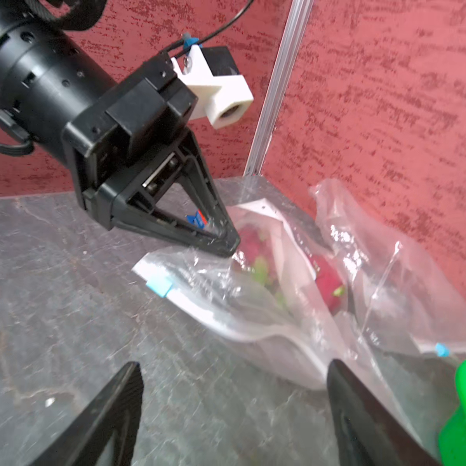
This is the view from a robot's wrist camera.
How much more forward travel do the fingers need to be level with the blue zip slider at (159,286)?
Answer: 7.2 cm.
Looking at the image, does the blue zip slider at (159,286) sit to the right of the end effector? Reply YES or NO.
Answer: NO.
